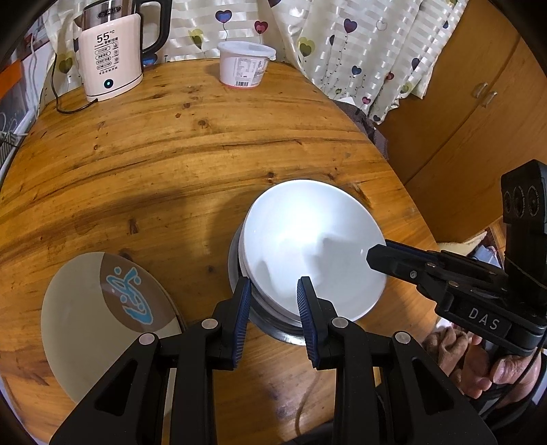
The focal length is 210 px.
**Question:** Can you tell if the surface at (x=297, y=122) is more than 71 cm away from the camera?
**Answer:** No.

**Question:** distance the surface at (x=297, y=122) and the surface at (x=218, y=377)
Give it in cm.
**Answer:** 38.1 cm

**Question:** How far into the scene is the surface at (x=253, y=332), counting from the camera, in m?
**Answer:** Depth: 0.171 m.

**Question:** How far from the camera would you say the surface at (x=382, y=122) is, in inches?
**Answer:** I'd estimate 34.0 in.

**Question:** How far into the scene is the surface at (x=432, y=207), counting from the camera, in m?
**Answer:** 0.782 m from the camera.

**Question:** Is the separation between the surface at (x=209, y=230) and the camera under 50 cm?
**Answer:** Yes.

